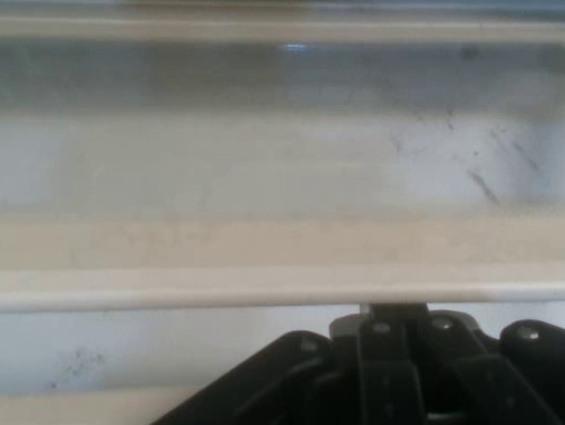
Q: Where along the depth axis is the point at x=93, y=57, counting from the camera?
1: 373 mm 2: 190 mm 3: 266 mm
A: 1: 373 mm
Q: Which of the point at x=227, y=397 and the point at x=461, y=100 is at the front, depth-wise?
1: the point at x=461, y=100 2: the point at x=227, y=397
A: 2: the point at x=227, y=397
Q: Please tell me the depth of the point at x=546, y=196 as seen from the camera.
1: 371 mm 2: 781 mm
A: 1: 371 mm
Q: From where this photo was taken, how far away is the point at x=264, y=148?
1: 367 mm 2: 808 mm 3: 545 mm
A: 1: 367 mm
Q: Can you estimate how far the point at x=546, y=196 is from the point at x=135, y=45?
1: 411 mm 2: 702 mm 3: 241 mm
A: 3: 241 mm
Q: How far does the point at x=135, y=45 lie from the point of view of this shot?
1: 210 mm 2: 118 mm 3: 670 mm 4: 376 mm
A: 4: 376 mm
